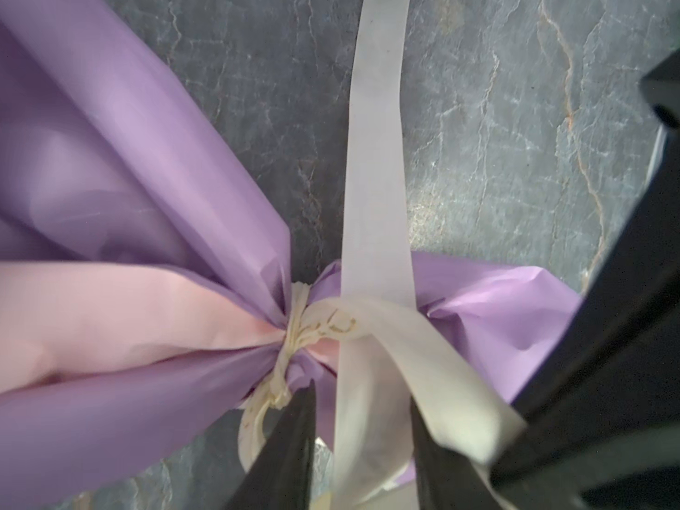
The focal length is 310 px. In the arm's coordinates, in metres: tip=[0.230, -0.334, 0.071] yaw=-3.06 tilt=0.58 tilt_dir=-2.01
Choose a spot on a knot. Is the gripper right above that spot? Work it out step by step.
Knot: at (297, 334)
Where the gripper would land: (355, 408)
Offset right in the picture ~ -0.016 m
Offset up in the picture ~ 0.017 m
Picture right, in the arm's axes = (cos(yaw), sin(yaw)) = (cos(-3.06), sin(-3.06)) = (-0.997, -0.082)
Picture up, in the arm's axes = (-sin(yaw), cos(yaw)) = (0.082, -0.997)
Move = offset right * picture right + offset up * picture up = -0.016 * (-0.997, -0.082) + 0.017 * (0.082, -0.997) = (0.017, -0.016) m
New position = tip + move = (0.230, -0.334) + (0.017, -0.016) = (0.247, -0.350) m
Length of the move = sqrt(0.017**2 + (-0.016)**2) = 0.023 m
Lined up (within 0.02 m)? 0.023 >= 0.02, so no
